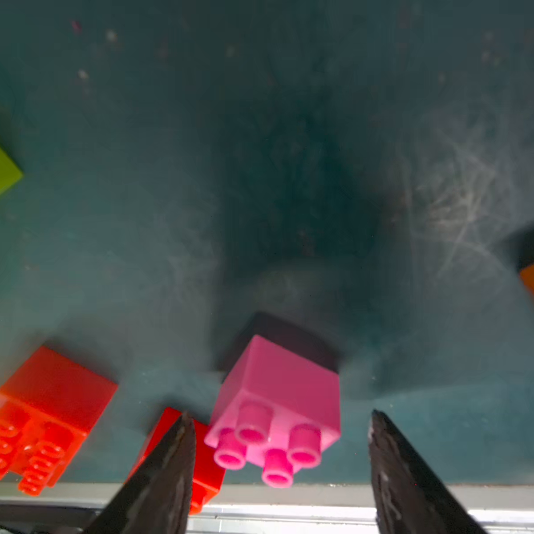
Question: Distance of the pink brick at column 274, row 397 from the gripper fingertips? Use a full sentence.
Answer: The separation between the fingertips and the pink brick at column 274, row 397 measures 2.3cm.

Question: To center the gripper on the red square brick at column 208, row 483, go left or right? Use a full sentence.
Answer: Relative to my fingers, the red square brick at column 208, row 483 is on my left.

